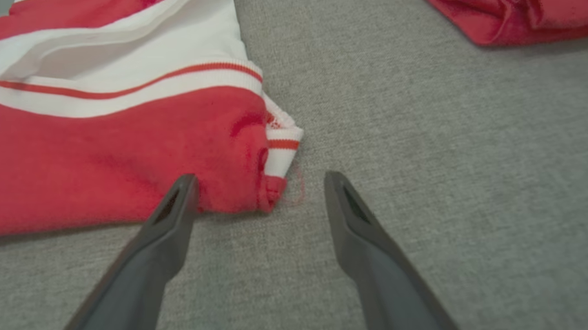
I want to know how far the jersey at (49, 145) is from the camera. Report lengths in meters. About 0.125m.
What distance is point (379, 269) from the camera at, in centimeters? Looks like 7.7cm.
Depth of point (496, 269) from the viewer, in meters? 0.100m or so.
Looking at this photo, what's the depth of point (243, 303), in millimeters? Looks like 99mm.
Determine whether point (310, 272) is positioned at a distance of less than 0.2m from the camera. Yes
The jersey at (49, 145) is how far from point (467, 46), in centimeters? Best guess: 19.0cm.
